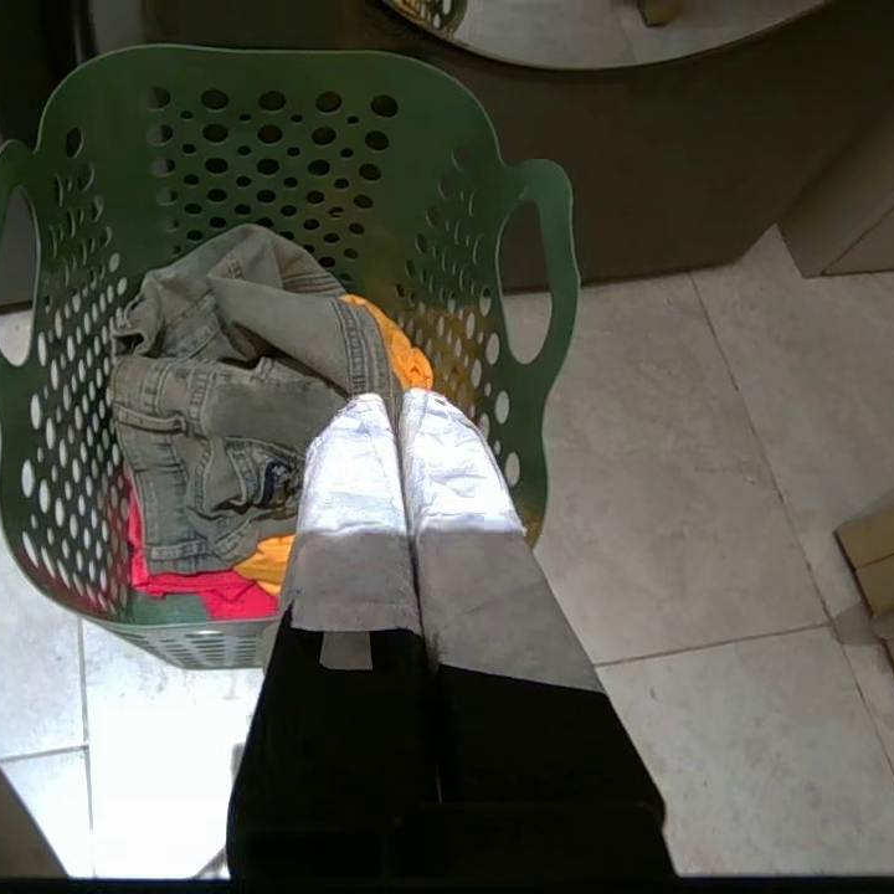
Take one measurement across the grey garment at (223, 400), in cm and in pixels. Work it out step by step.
Actual size ≈ 21.2 cm
Opposite edges: (124, 456), (373, 318)
Size in the image = sqrt((373 - 124)^2 + (456 - 318)^2) = 285 px
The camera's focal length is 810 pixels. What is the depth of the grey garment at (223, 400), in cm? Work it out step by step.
Distance from the camera = focal length * actual size / size in the image = 810 * 21.2 / 285 = 60.3 cm
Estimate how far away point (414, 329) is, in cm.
67.1
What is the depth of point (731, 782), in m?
0.664
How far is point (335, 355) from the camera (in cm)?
54.8
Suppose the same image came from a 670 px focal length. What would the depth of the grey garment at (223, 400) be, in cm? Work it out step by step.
Distance from the camera = focal length * actual size / size in the image = 670 * 21.2 / 285 = 49.8 cm
